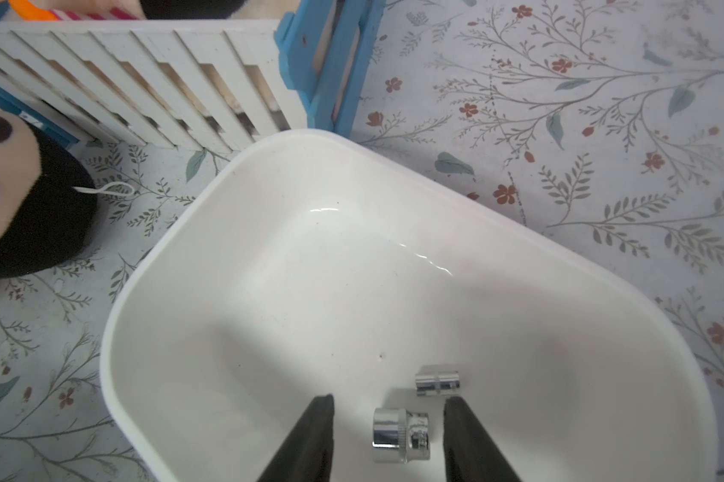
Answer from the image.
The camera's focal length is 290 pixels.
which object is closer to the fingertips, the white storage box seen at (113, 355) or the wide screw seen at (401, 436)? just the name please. the wide screw
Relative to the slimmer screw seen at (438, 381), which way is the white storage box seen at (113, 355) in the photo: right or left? left
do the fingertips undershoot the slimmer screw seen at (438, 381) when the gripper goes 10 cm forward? no
